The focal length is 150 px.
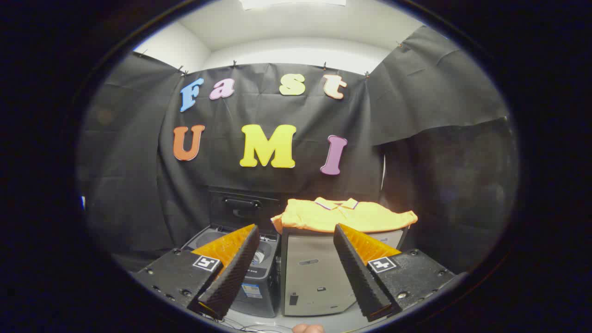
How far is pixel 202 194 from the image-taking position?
35.70 inches

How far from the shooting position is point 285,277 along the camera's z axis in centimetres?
34.1

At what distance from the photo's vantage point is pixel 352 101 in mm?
990

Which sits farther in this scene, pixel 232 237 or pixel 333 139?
pixel 333 139

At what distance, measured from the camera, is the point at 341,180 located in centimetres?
98.4

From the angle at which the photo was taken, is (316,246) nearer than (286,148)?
Yes

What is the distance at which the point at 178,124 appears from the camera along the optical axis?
33.98 inches

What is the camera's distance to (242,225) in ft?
2.023

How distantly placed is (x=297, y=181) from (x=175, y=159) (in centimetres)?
101.2

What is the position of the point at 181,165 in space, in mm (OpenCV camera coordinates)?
(-937, -28, 889)

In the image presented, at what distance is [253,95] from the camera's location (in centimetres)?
91.6

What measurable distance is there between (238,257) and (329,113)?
1059mm

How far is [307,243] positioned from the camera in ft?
1.136

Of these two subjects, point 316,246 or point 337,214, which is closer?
point 316,246

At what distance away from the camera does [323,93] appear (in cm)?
97.3

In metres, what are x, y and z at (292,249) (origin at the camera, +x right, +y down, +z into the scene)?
(-0.021, 0.251, 0.345)

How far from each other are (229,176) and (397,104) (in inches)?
48.10

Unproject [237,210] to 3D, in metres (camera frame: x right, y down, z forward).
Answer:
(-0.291, 0.221, 0.617)

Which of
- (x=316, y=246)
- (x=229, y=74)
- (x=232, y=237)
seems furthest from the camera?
(x=229, y=74)

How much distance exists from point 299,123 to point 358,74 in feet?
2.785

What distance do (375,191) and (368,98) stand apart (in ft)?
2.792

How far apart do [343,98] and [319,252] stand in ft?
3.723

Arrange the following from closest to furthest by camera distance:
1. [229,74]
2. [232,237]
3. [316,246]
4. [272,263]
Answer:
[232,237], [316,246], [272,263], [229,74]
